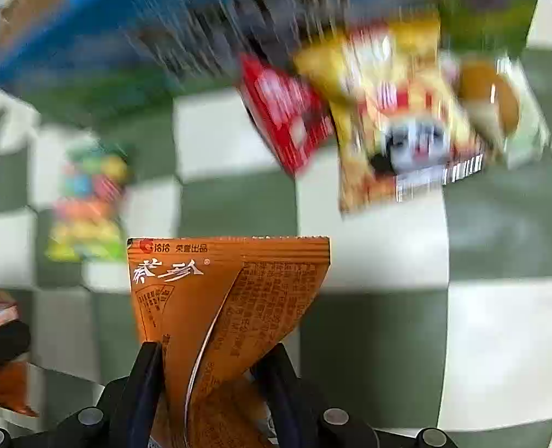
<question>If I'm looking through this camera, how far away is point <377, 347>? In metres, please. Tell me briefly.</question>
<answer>Depth: 0.156 m.</answer>
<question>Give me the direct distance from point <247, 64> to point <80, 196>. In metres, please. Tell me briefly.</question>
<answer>Around 0.159 m.</answer>
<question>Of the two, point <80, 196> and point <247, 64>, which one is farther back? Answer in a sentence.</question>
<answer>My answer is point <80, 196>.</answer>
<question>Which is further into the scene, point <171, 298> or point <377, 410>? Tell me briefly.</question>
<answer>Looks like point <377, 410>.</answer>
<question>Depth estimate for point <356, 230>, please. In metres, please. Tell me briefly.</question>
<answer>0.173 m.</answer>
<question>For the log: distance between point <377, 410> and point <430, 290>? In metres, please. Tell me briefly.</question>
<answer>Roughly 0.066 m.</answer>
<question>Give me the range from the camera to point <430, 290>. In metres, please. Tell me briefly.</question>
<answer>0.159 m, roughly.</answer>
